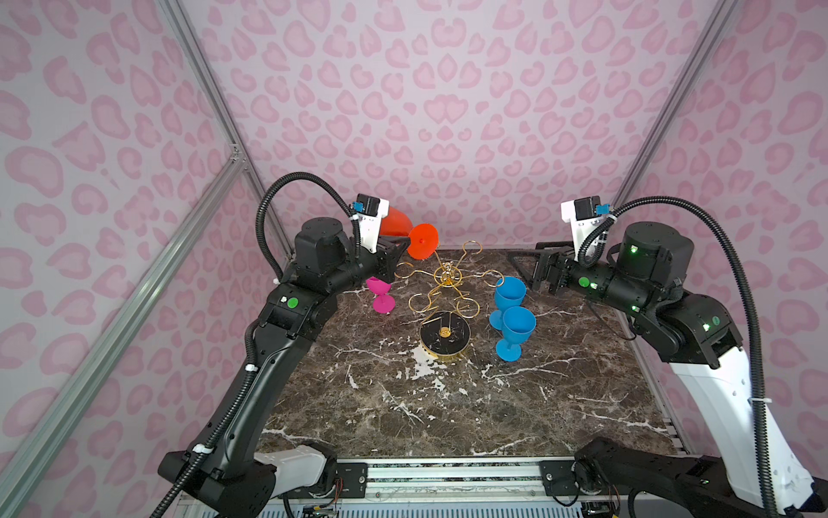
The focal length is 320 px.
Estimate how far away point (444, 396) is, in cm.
87.6
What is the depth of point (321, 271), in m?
0.461
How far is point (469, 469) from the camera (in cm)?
77.1
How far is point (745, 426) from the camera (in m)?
0.361
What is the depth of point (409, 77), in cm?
83.3
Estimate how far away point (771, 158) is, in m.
0.645
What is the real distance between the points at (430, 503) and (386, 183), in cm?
89.0
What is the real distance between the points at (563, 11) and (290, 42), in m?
0.639
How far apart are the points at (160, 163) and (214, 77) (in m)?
0.283
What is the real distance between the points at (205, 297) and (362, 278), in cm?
55.6
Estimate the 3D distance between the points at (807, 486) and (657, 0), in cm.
92.0
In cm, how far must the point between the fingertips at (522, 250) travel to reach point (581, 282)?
12.4
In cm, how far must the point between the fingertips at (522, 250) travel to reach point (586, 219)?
12.9
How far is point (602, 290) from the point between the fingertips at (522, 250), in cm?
15.4
